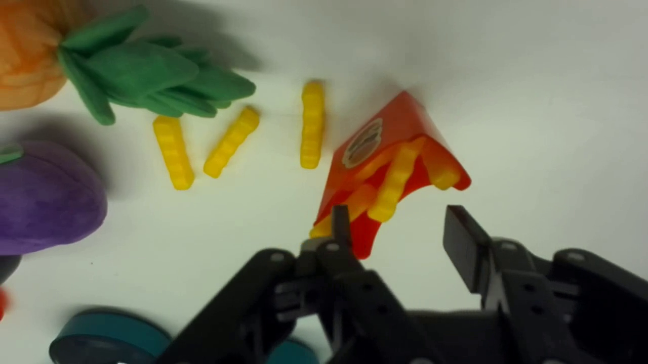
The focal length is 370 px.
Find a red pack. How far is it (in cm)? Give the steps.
Location: (404, 119)
Endpoints: (313, 223), (439, 136)
Span in pixels = sqrt((439 - 313)**2 + (223 - 136)**2) = 153 px
True span ~ 7.3 cm
Depth = focal length * true span / span in pixels = 370 * 7.3 / 153 = 17.7 cm
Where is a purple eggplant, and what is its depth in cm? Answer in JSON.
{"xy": [47, 197], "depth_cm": 21.0}
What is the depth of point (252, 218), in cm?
28.1
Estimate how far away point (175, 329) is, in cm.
38.6
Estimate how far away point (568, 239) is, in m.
0.286
